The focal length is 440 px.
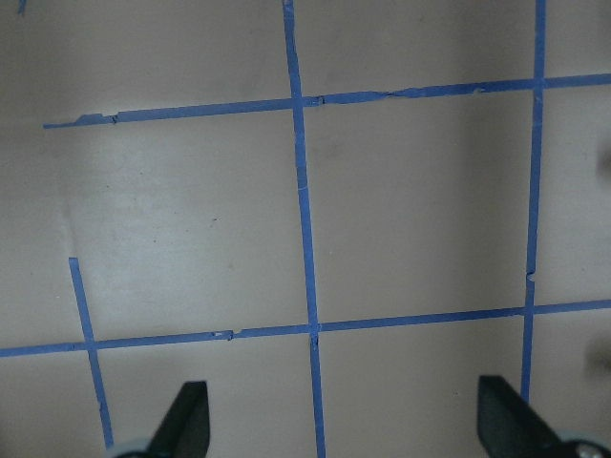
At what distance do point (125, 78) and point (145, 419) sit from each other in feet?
1.240

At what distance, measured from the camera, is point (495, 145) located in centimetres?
44.9

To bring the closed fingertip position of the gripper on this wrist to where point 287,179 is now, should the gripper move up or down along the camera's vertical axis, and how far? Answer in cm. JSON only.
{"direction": "up", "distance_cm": 10.8}

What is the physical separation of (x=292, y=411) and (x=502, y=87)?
41.8 centimetres

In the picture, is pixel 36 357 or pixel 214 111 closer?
pixel 214 111

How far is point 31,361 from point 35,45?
13.26 inches

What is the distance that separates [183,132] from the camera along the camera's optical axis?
1.449 feet

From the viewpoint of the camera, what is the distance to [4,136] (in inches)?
17.30

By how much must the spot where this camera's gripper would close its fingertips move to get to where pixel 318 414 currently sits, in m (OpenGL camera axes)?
(0.001, -0.159, -0.358)

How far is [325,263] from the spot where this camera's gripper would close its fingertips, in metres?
0.316

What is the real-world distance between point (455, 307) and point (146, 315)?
340 millimetres

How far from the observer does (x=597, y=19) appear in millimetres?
422

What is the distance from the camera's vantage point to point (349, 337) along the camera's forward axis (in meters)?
0.496

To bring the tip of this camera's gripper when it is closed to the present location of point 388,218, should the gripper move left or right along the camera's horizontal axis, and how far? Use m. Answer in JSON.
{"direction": "right", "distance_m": 0.073}

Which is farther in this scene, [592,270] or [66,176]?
[592,270]

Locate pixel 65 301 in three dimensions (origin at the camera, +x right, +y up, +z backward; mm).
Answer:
(-262, -78, -481)

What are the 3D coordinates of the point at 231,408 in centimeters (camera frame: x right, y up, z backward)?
(-8.8, -20.9, -51.5)

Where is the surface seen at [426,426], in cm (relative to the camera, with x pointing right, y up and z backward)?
(14.1, -23.5, -52.5)

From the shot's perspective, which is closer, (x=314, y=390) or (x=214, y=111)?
(x=214, y=111)

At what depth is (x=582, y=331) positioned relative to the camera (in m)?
0.499

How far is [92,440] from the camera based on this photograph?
0.522 m

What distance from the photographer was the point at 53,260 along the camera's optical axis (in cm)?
47.0

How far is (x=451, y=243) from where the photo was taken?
0.473m

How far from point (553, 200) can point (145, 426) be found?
0.520 m

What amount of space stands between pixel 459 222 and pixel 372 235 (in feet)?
0.302
